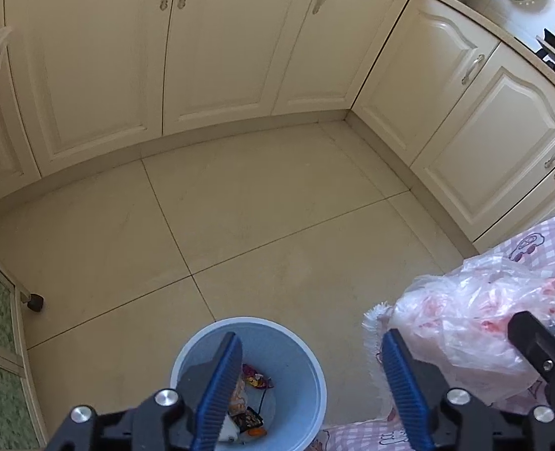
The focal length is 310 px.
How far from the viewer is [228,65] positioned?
33.71 inches

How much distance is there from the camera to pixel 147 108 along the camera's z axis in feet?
2.720

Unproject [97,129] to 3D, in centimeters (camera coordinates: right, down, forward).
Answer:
(-54.2, -29.9, 77.5)

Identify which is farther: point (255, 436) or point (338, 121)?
point (338, 121)

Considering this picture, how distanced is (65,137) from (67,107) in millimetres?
98

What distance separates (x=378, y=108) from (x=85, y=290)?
4.189 feet

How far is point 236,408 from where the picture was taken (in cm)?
56.8

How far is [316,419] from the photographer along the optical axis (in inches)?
16.01

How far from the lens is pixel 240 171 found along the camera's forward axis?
1043mm

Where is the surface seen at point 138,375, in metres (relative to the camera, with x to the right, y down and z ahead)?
(-0.334, 0.335, 0.601)

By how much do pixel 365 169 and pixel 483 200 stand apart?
1.638 ft

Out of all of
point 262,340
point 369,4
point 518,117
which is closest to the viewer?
point 262,340

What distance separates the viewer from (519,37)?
2.970 feet

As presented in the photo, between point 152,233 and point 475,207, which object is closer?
point 152,233

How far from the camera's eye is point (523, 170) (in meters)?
0.763

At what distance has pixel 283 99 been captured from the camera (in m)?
1.112

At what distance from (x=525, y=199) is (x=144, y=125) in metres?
1.268

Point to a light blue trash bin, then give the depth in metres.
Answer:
[303, 376], 0.484 metres
